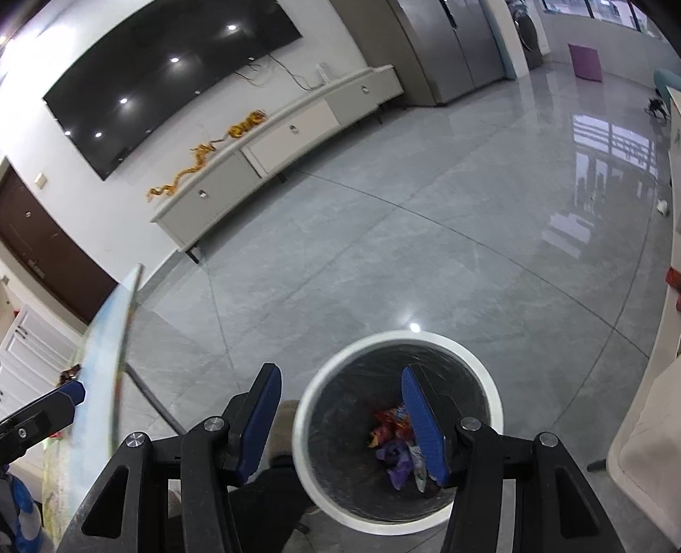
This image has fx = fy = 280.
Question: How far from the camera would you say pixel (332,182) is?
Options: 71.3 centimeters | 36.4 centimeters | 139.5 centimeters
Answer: 139.5 centimeters

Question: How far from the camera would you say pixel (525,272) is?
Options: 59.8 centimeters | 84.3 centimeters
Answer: 59.8 centimeters

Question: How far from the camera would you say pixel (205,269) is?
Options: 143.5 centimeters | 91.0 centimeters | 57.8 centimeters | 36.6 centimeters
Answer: 143.5 centimeters

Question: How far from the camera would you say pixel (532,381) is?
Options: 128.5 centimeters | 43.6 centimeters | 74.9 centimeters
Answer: 43.6 centimeters

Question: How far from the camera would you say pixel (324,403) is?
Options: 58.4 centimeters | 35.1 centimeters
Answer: 35.1 centimeters

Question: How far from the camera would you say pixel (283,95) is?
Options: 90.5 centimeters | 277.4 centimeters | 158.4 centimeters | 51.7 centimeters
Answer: 158.4 centimeters

